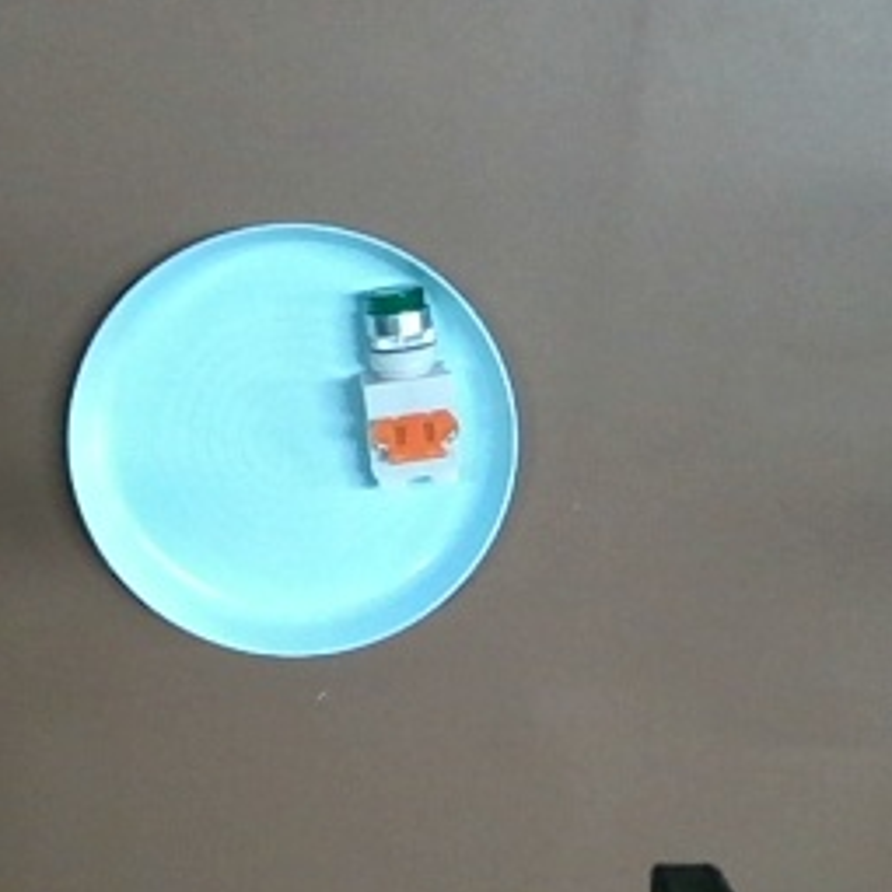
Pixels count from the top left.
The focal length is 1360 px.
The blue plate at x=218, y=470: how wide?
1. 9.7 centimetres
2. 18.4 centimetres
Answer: 2
